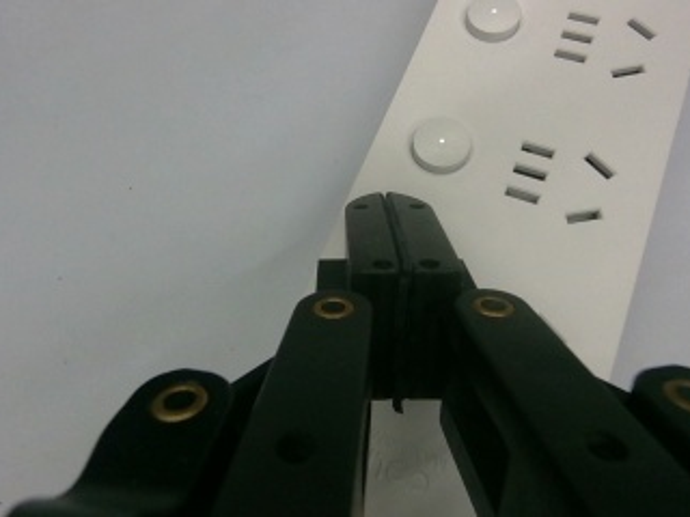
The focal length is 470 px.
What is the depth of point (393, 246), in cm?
8.7
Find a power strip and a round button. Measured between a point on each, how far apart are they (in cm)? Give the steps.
Power strip: at (525, 138), depth: about 12.0 cm
Round button: at (440, 143), depth: about 12.1 cm
Difference across the image: about 2.2 cm
Depth difference = 12.1 - 12.0 = 0.1 cm
Straight-line distance = sqrt(difference across the image^2 + depth difference^2) = sqrt(2.2^2 + 0.1^2) = 2.2 cm
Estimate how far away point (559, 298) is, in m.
0.105
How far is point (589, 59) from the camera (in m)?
0.125
